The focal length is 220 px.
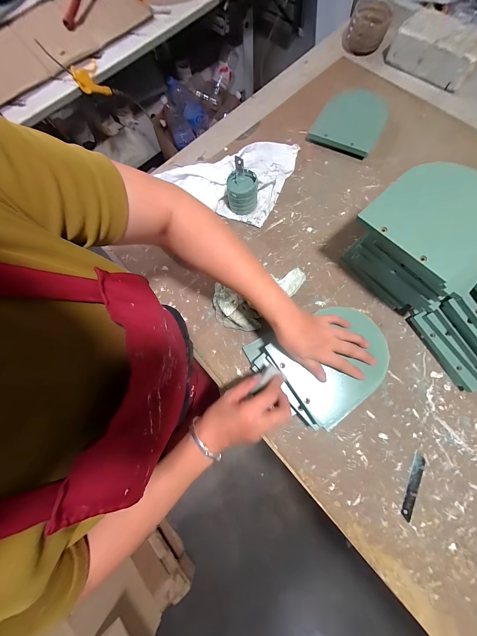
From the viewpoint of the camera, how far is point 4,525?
0.137 m

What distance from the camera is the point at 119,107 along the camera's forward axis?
117.8cm

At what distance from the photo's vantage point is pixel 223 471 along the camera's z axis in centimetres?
122.8

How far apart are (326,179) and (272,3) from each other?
4.250 ft

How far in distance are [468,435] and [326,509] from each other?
0.893ft

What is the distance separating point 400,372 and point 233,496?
122.0 cm

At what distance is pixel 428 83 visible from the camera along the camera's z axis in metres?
0.579

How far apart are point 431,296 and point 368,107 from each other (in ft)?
1.828

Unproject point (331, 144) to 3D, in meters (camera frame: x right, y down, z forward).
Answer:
(0.229, -0.425, 0.529)

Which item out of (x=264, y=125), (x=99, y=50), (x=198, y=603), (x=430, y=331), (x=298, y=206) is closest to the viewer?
(x=430, y=331)

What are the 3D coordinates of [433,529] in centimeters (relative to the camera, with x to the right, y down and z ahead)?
(30.6, 33.3, 33.9)

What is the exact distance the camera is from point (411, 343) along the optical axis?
408 millimetres

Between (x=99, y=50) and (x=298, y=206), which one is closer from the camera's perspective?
(x=298, y=206)

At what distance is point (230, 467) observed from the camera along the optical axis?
1234mm

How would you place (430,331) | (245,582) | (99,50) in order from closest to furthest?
1. (430,331)
2. (99,50)
3. (245,582)

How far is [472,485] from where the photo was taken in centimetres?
34.8

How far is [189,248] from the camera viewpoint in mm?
270

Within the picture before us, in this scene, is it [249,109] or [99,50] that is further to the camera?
[99,50]

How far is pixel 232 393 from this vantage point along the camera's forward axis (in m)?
0.306

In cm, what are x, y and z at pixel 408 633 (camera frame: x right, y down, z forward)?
(73.3, 135.5, 92.7)

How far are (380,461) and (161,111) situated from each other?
182.3 centimetres

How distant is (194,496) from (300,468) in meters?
1.171
